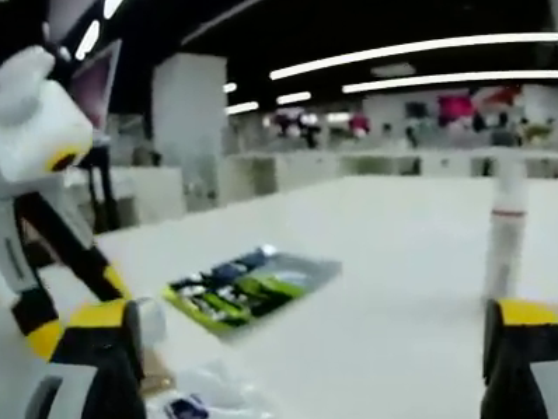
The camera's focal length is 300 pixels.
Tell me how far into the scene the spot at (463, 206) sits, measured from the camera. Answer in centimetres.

The depth is 48.5 cm.

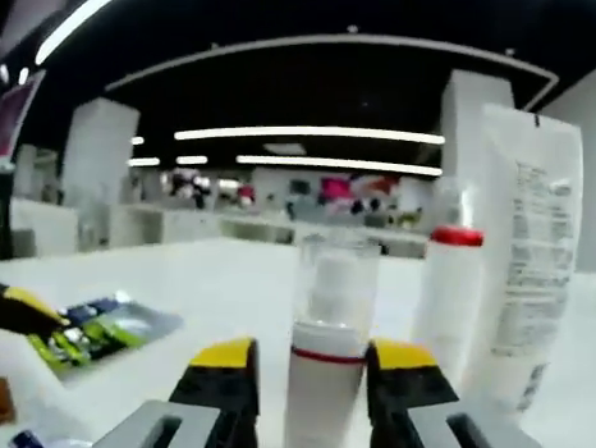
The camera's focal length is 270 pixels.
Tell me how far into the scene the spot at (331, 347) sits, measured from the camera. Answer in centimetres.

The depth is 9.2 cm.

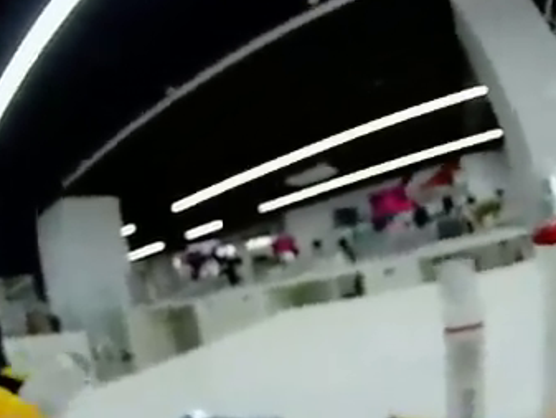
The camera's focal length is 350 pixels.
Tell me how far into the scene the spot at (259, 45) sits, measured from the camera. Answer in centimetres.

The depth is 271.2 cm.

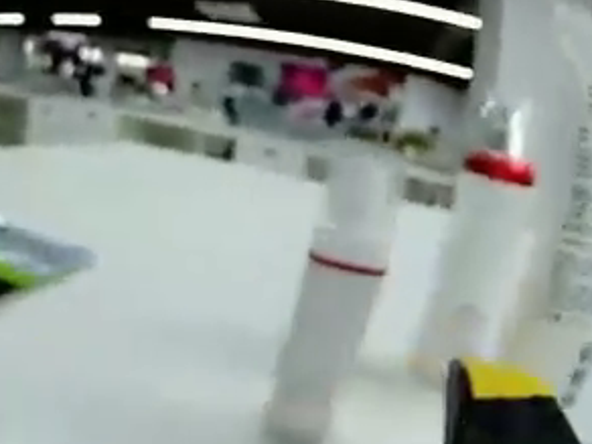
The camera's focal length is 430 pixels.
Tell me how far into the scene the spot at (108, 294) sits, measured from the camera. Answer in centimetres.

The depth is 25.3 cm.

